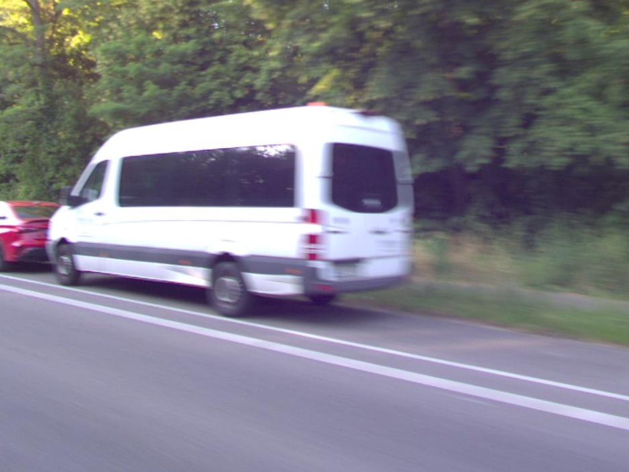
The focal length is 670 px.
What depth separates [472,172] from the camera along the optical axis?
43.8 feet

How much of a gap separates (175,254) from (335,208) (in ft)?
9.26

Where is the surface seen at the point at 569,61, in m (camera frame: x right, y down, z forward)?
(4.82, -3.20, 12.37)

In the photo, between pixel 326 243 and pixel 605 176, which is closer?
pixel 326 243

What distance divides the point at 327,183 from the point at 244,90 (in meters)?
17.8

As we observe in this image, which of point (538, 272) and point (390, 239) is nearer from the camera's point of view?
point (390, 239)

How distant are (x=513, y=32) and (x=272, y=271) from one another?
7.50m

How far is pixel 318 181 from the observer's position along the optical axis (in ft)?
25.2

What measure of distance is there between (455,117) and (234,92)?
1261cm

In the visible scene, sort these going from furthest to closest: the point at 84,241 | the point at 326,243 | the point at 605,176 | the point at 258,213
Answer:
1. the point at 605,176
2. the point at 84,241
3. the point at 258,213
4. the point at 326,243

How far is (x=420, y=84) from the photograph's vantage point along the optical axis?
12.7 meters

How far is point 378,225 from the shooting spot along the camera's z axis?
8333mm

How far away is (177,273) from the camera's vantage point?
9436 millimetres

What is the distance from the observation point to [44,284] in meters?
12.2

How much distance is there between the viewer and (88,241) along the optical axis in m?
11.0

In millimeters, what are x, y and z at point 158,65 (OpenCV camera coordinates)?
(-5548, -5910, 23750)

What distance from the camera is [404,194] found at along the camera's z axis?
8805mm

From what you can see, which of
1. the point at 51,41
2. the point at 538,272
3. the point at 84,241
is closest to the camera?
the point at 84,241

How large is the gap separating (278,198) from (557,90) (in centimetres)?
685

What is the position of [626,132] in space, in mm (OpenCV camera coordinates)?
(5233, -1691, 11034)

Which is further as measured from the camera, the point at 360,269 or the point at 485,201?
the point at 485,201

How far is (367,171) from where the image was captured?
811 centimetres

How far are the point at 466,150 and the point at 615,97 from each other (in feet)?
10.1
